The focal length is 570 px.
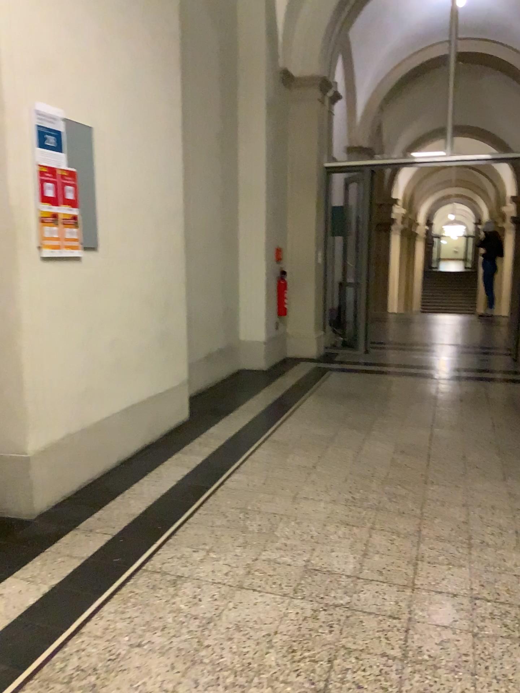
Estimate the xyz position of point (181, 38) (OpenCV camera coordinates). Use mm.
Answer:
(-524, -2038, 3869)

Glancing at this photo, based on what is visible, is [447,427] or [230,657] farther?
[447,427]

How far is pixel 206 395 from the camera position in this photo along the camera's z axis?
4.82 metres

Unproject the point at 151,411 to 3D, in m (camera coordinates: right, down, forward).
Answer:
(-0.69, 0.47, 3.66)

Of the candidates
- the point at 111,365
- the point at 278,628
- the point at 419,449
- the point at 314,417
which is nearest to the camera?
the point at 278,628

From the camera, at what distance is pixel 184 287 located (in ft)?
13.1

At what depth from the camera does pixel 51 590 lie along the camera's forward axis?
204 cm

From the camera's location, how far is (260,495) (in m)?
2.88

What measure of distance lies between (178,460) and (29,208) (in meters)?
1.63

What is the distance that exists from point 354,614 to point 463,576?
19.8 inches

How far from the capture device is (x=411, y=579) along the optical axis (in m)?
2.13

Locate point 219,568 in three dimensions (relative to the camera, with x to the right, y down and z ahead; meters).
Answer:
(-0.15, 0.88, 2.20)

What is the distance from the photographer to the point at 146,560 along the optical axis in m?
2.25

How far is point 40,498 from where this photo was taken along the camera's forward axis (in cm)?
269

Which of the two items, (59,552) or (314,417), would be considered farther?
(314,417)

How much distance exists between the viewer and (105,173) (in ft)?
9.90

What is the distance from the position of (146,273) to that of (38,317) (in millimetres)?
1001

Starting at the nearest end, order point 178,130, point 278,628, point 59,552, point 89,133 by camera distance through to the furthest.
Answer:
point 278,628 < point 59,552 < point 89,133 < point 178,130

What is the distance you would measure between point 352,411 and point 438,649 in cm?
260

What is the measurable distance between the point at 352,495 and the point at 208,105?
11.8 feet

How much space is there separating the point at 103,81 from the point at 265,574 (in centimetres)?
251

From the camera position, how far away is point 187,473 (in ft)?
10.4

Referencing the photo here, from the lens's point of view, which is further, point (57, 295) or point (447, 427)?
point (447, 427)
